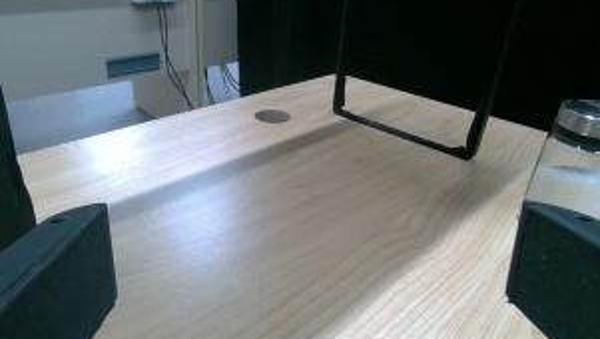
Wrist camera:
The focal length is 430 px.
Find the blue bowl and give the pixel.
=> No blue bowl visible
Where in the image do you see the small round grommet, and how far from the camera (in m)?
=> (270,116), 0.712 metres
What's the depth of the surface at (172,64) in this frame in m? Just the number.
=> 1.797
